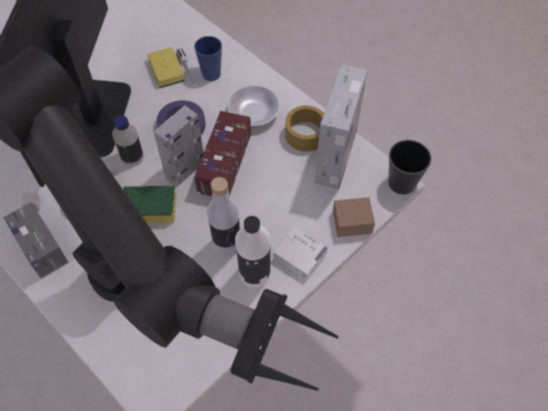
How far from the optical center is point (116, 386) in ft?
4.014

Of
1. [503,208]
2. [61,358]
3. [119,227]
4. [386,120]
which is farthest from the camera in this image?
[386,120]

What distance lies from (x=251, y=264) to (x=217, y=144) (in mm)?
322

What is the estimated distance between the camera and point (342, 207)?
4.496ft

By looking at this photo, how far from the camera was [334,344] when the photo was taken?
6.768ft

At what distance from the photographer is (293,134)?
146.5cm

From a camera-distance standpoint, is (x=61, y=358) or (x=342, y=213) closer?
(x=342, y=213)

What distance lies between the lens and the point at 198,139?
1.402m

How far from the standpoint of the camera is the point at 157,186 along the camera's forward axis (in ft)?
4.613

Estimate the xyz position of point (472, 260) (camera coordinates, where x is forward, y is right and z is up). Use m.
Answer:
(2.214, 0.669, -0.187)

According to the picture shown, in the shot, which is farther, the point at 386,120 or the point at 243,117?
the point at 386,120

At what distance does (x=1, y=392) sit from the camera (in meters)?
1.985

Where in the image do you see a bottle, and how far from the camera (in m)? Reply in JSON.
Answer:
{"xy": [128, 142], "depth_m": 1.402}

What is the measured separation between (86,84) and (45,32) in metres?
0.183

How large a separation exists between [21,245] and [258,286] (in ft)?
1.560

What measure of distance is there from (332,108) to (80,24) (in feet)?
1.953

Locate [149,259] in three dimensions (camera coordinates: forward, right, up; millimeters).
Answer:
(924, -176, -77)

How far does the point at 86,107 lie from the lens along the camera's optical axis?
1474 millimetres
